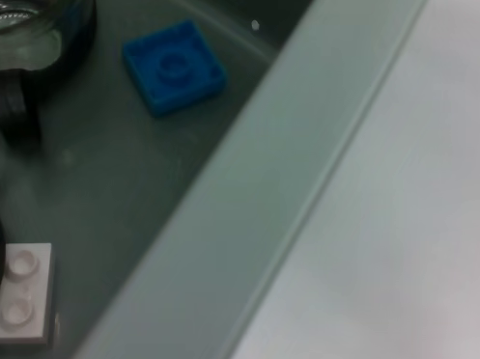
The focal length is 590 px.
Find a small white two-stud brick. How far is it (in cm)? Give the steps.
Location: (24, 292)
Opposite edges: (20, 344), (28, 243)
Apparent size = sqrt((28 - 20)^2 + (344 - 243)^2) = 101 px
Real size ≈ 3.3 cm
Depth = focal length * real size / apparent size = 590 * 3.3 / 101 = 19.3 cm
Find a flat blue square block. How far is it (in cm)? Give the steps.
Location: (173, 66)
Opposite edges: (134, 84), (210, 52)
Apparent size = sqrt((210 - 134)^2 + (84 - 52)^2) = 82 px
Real size ≈ 3.4 cm
Depth = focal length * real size / apparent size = 590 * 3.4 / 82 = 24.5 cm
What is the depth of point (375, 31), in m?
0.06
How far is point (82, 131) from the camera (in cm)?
23.2
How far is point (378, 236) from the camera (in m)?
0.22
